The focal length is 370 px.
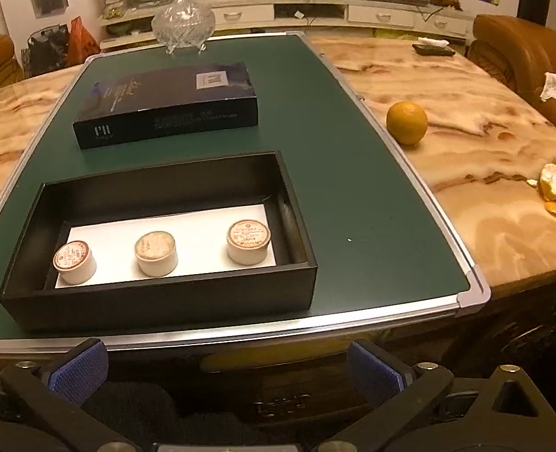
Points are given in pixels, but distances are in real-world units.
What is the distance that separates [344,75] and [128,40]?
166.9cm

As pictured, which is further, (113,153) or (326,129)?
(326,129)

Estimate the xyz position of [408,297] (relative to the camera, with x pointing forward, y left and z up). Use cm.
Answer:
(33.2, -12.2, -6.4)

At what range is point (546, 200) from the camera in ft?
1.548

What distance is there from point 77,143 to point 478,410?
1.979ft

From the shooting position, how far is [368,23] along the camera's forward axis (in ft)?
6.663

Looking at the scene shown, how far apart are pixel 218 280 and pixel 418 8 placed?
2.428 m

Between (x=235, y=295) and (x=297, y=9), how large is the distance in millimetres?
2143

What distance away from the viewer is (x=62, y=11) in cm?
179.8

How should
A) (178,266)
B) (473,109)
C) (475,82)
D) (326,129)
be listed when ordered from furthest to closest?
(475,82), (473,109), (326,129), (178,266)

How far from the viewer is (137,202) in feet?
1.302

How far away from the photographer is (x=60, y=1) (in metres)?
1.749

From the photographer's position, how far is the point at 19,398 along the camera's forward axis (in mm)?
61

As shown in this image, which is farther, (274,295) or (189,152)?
(189,152)

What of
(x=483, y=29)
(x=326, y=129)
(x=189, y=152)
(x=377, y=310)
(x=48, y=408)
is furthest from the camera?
(x=483, y=29)

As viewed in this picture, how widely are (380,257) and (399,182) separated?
0.131m

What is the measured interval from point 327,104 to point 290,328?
420 millimetres

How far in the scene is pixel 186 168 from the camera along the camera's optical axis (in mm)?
382

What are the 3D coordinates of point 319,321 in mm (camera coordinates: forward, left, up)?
(314, -36, -80)

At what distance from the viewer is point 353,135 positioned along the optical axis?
0.532m

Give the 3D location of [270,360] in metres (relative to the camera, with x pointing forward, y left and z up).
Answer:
(0.328, 0.005, -0.121)

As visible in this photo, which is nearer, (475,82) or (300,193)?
(300,193)

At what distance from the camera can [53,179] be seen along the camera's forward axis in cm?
46.0
